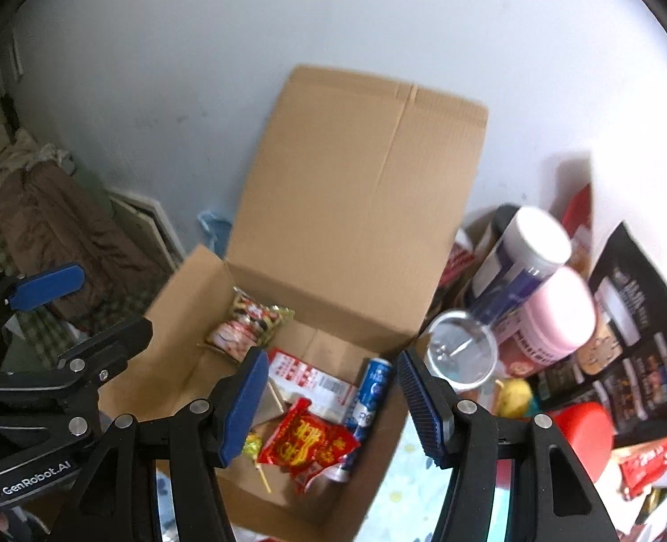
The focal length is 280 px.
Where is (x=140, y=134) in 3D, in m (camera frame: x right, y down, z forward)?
(-0.436, -0.315, 0.453)

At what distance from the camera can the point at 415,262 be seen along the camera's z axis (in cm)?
25.0

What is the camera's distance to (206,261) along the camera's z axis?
0.926ft

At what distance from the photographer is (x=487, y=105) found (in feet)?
0.689

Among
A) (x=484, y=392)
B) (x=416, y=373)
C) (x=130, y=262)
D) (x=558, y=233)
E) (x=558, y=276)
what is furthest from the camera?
(x=130, y=262)

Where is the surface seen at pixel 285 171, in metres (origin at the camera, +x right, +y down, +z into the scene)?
(-0.050, -0.103, 0.270)

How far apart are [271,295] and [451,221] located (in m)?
0.212

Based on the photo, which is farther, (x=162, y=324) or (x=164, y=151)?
(x=164, y=151)

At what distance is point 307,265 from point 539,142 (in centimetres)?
28.6

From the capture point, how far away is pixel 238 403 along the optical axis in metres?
0.078

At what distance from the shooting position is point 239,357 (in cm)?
29.6

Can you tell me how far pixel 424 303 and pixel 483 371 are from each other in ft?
0.300

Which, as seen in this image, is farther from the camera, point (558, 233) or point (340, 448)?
point (340, 448)

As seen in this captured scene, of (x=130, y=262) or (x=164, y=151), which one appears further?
(x=130, y=262)

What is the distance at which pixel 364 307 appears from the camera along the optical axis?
0.268m

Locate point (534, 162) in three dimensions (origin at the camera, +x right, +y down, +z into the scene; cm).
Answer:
(22.0, -12.1, 22.6)

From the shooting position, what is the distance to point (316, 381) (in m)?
0.301

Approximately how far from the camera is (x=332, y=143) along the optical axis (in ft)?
0.838

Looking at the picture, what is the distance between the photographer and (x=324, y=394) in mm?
292

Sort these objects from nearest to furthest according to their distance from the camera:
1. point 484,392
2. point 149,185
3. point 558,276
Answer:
point 558,276 < point 484,392 < point 149,185

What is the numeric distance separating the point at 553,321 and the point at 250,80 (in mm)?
460

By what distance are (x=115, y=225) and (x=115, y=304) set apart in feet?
0.793

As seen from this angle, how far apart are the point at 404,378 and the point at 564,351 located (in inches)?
9.80
